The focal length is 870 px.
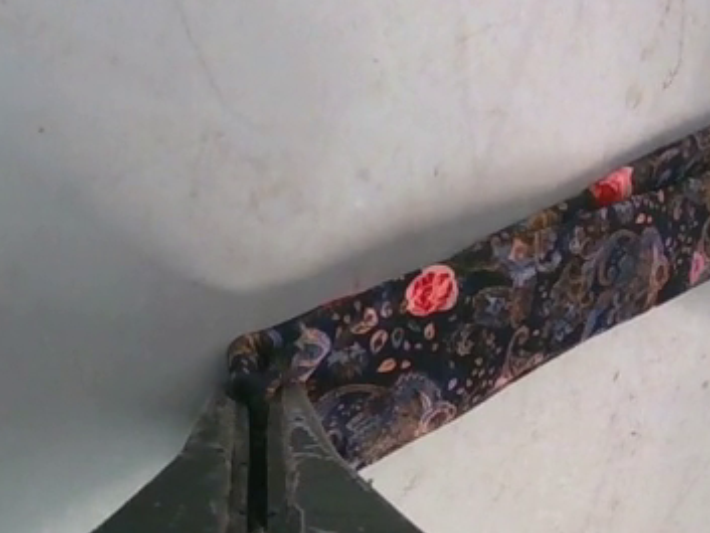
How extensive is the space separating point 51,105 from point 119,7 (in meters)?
0.018

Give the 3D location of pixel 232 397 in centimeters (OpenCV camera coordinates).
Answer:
(-1.9, 2.0, 13.1)

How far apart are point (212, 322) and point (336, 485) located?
0.057 meters

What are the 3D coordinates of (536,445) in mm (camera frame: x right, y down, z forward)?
(46, 46, 227)

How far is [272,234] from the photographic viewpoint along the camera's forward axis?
0.151 meters

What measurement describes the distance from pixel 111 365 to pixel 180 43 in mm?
51

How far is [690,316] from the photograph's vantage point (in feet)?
0.899

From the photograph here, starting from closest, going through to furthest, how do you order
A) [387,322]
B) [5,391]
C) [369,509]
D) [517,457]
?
[369,509] < [5,391] < [387,322] < [517,457]

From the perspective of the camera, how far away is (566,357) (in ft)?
0.750

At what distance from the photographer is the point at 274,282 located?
15.3 cm

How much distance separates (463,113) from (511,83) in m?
0.017

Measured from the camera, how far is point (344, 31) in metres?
0.154

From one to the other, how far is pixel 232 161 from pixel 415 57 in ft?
0.153

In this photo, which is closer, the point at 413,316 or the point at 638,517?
the point at 413,316

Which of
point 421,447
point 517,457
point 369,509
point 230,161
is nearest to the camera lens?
point 369,509

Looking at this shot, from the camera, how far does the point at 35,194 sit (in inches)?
4.68

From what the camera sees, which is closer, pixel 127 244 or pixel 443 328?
pixel 127 244

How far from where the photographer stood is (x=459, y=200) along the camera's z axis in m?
0.185

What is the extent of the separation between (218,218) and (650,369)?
16.7 cm

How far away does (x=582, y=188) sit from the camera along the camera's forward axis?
0.217m

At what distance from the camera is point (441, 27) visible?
0.171 m

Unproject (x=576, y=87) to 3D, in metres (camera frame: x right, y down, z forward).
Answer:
(0.051, -0.041, 0.207)

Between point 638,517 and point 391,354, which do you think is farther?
point 638,517
